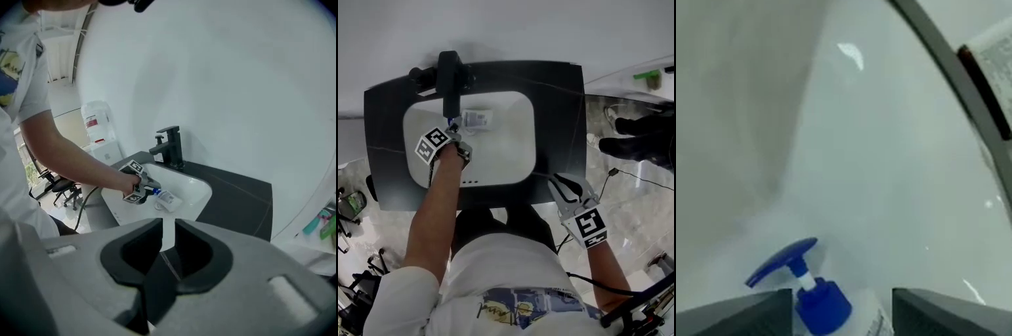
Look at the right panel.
Q: Find the distance between the point at x=693, y=32 and the point at x=680, y=65. (Unit: inches)
A: 0.9
Q: Find the distance between the point at x=897, y=131 and the point at x=704, y=65. (Unit: inches)
A: 4.9
Q: Find the distance between the point at x=782, y=217 and the point at x=849, y=185. (Unit: inches)
A: 1.9
Q: i need the depth for the point at x=782, y=217
(Unit: inches)
A: 5.0
Q: The point at x=954, y=270 is how far from the camera, in inches?
A: 4.4
Q: Judge whether the point at x=849, y=185 lies more than 10 inches away from the camera. Return a boolean.
A: false
Q: Depth reading at the point at x=704, y=65, in inches?
A: 4.5
Q: How far off is the point at x=693, y=32 from whoever took this picture, in inches?
A: 4.3
